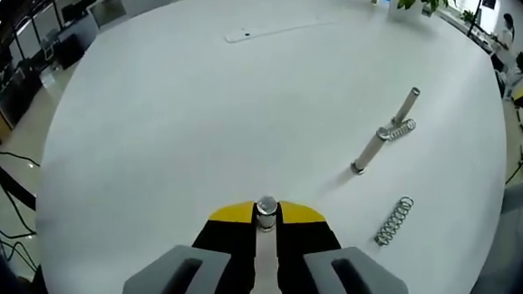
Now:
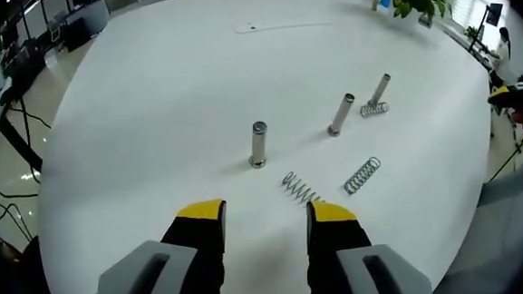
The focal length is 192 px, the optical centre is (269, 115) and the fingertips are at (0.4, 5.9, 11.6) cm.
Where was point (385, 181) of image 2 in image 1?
[418, 221]
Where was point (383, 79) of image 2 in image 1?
[411, 94]
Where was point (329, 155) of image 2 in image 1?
[357, 198]
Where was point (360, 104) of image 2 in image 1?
[384, 127]
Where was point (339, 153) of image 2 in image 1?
[367, 194]
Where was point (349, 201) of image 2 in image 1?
[379, 255]
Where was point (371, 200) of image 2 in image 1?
[403, 248]
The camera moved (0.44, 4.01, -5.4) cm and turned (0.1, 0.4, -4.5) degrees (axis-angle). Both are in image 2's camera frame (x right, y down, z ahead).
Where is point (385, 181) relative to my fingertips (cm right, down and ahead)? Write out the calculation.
Match in image 1: (418, 221)
Lens distortion: too large to triangulate
Estimated depth ≈ 18.3 cm
Right of the camera ≈ 13.4 cm
Down from the camera ≈ 7.6 cm
From the fingertips = (right, down, depth) - fingertips = (13.4, 7.6, 18.3) - (0.4, 5.9, 11.6) = (13.0, 1.7, 6.7) cm
Between the fingers? no
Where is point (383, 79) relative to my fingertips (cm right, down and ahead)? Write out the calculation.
Match in image 1: (411, 94)
Lens distortion: too large to triangulate
Estimated depth ≈ 23.0 cm
Right of the camera ≈ 15.9 cm
Down from the camera ≈ -5.0 cm
From the fingertips = (right, down, depth) - fingertips = (15.9, -5.0, 23.0) - (0.4, 5.9, 11.6) = (15.5, -10.9, 11.4) cm
Between the fingers? no
